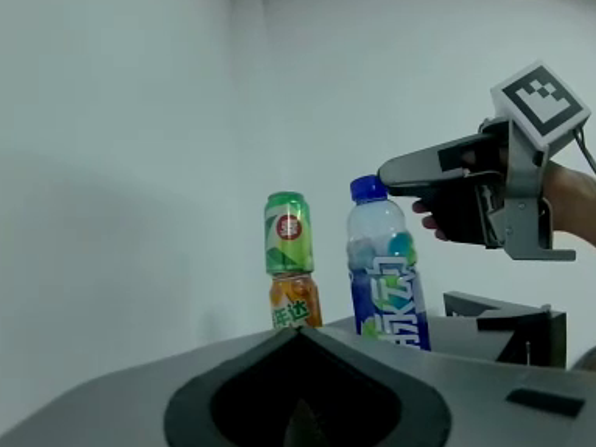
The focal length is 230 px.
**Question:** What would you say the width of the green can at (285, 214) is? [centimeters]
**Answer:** 5.6

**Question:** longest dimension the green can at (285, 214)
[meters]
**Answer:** 0.103

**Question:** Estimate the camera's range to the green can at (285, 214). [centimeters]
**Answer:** 30.0

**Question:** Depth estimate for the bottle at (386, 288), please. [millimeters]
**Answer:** 191

